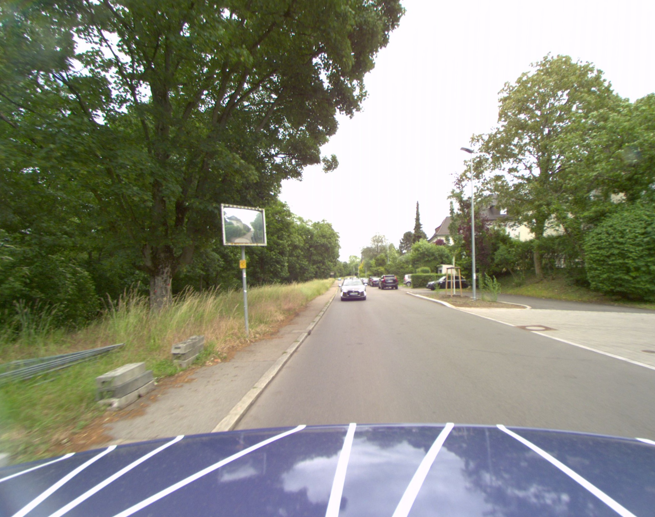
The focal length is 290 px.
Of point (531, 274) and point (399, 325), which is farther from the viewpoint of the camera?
point (531, 274)

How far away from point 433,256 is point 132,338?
123 feet

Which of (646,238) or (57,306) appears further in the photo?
(57,306)

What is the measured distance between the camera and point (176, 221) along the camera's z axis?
1138 centimetres

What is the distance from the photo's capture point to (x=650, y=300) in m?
9.06

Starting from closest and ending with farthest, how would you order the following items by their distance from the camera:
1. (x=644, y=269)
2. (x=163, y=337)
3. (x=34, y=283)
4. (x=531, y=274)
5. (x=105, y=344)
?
1. (x=163, y=337)
2. (x=105, y=344)
3. (x=644, y=269)
4. (x=34, y=283)
5. (x=531, y=274)

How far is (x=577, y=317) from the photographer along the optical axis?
8.58 m

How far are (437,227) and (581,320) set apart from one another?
2061 inches

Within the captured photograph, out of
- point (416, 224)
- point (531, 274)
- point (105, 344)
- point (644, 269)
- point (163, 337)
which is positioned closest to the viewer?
point (163, 337)

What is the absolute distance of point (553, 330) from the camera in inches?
286

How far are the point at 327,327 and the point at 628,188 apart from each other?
1276cm

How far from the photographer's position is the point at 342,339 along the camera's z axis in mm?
7613

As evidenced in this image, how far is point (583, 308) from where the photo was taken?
1045 cm

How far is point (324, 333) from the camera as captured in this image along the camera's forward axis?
8.73 meters

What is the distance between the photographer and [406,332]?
318 inches

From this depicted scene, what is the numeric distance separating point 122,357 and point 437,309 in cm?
1192

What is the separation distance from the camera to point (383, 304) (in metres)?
16.1

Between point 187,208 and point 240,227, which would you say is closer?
point 240,227

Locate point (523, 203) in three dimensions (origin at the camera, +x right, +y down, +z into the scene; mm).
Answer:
(13961, -3897, 19605)

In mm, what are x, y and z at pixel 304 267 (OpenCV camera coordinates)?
(-3896, 1685, 51350)

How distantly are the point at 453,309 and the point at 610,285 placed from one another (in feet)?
19.2

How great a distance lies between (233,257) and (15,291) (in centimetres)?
1329

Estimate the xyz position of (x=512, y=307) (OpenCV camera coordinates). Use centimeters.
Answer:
(818, 217, 1190)
